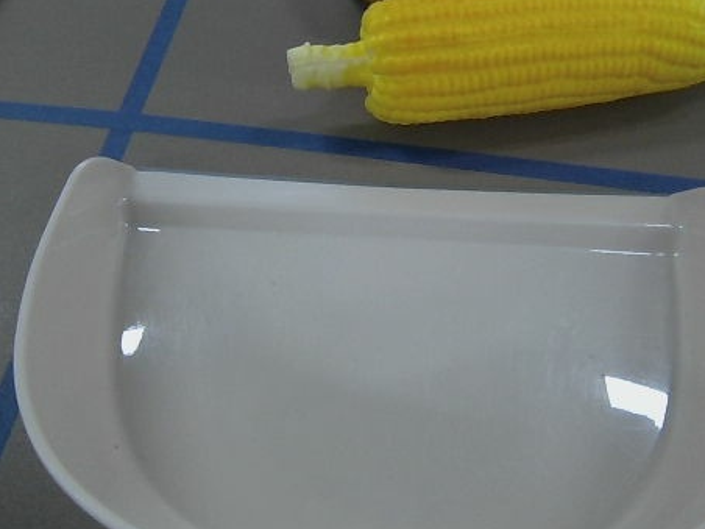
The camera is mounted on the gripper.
Looking at the point at (125, 145) and the point at (219, 443), what sits nearer the lens is the point at (219, 443).
As for the point at (270, 64) and the point at (429, 236), the farther away is the point at (270, 64).
The estimated depth of the point at (462, 239) from the camera is 276 mm.
